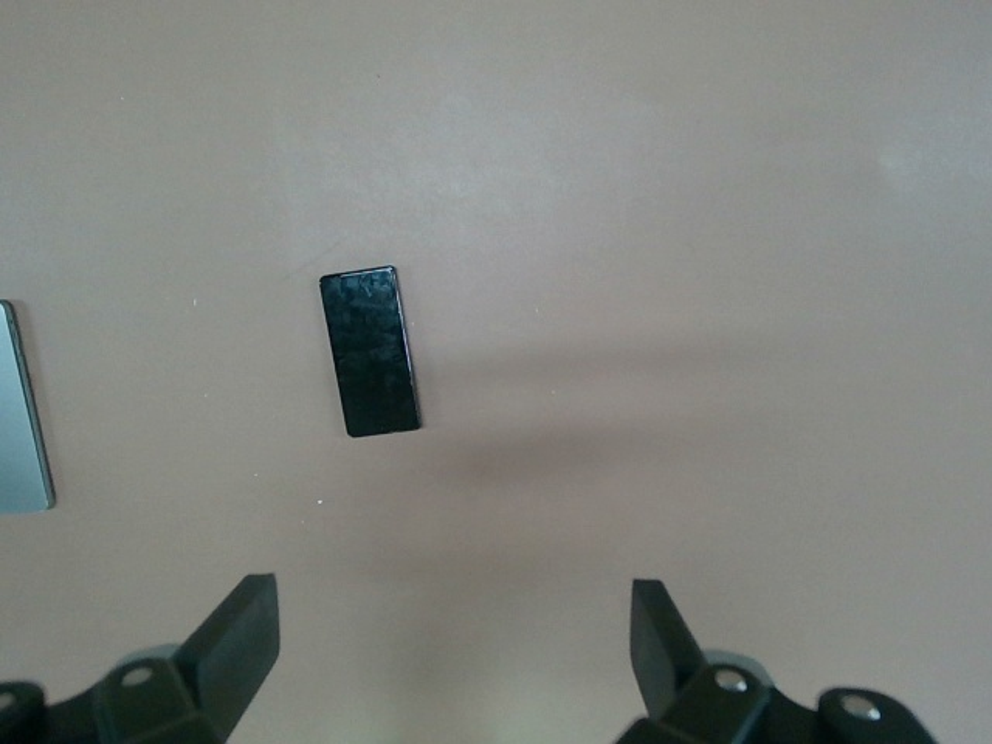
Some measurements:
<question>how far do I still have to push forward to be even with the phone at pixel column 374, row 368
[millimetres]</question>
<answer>414 millimeters</answer>
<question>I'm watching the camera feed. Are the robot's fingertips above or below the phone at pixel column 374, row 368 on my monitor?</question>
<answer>below</answer>
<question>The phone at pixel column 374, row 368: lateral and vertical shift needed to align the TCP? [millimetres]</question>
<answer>105 millimeters to the left, 18 millimeters up</answer>
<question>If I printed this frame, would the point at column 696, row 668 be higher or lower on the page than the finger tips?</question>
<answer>lower</answer>
